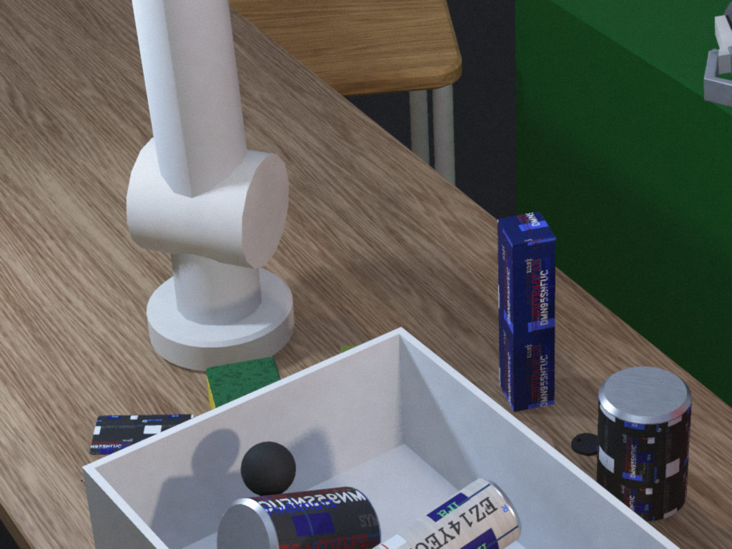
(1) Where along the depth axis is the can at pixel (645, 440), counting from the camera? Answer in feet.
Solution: around 5.2 ft
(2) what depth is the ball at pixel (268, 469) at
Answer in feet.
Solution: around 5.0 ft
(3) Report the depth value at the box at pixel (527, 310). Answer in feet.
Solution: around 5.6 ft
